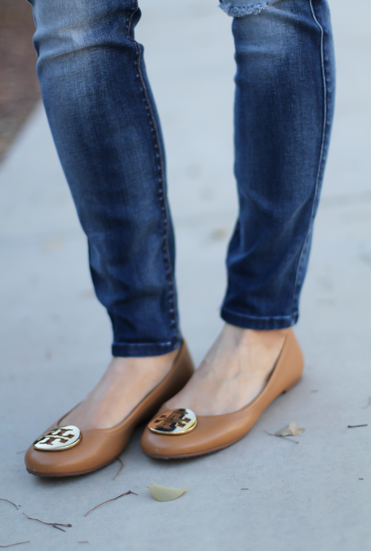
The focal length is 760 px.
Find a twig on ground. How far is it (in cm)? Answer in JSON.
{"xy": [110, 500], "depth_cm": 72.6}
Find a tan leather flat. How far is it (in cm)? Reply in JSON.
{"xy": [100, 441], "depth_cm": 76.6}
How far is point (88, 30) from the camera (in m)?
0.72
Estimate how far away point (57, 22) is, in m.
0.72
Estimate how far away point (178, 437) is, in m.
0.76
